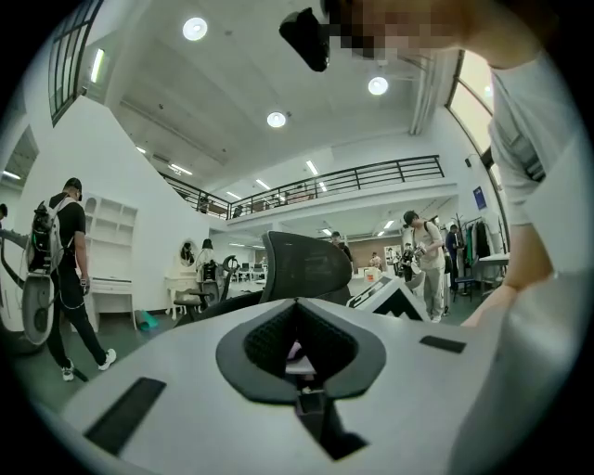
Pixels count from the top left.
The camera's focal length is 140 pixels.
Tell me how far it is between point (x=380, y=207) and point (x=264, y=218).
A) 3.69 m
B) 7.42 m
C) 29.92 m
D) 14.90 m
A
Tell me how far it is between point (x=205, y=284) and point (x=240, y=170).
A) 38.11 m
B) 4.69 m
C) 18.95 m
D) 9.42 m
B
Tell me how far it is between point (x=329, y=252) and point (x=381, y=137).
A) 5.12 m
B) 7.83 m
A
